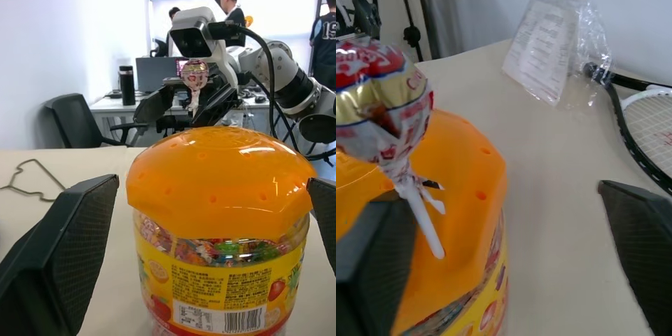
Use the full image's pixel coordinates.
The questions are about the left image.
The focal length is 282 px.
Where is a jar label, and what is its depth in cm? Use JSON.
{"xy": [216, 297], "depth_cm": 17.1}
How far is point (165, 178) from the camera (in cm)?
16.0
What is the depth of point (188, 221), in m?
0.146
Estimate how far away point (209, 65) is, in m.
0.322
